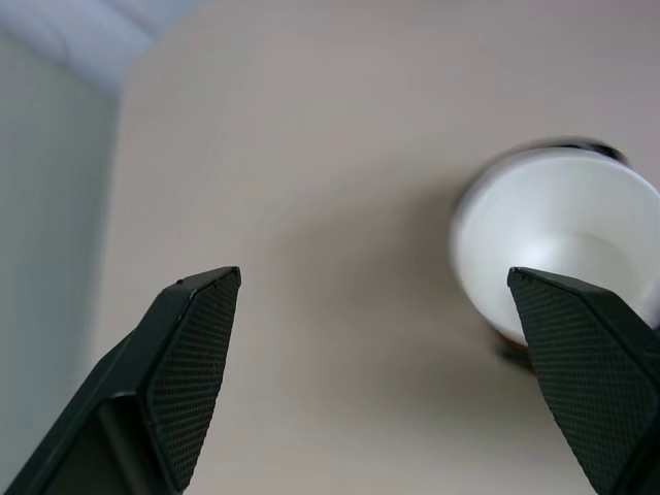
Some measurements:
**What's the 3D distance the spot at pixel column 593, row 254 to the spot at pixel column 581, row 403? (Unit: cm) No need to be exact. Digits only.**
13

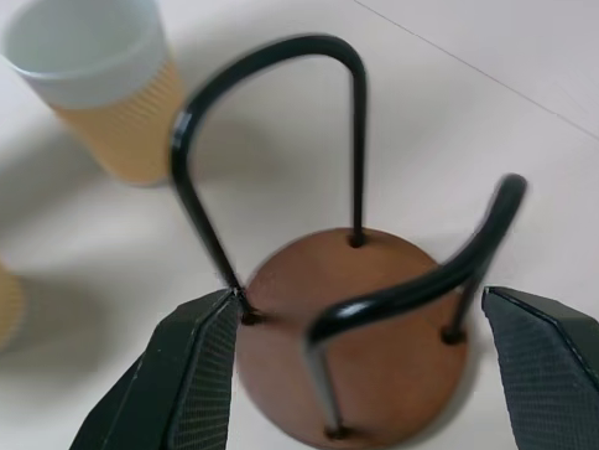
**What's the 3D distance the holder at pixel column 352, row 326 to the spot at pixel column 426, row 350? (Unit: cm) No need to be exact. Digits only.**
13

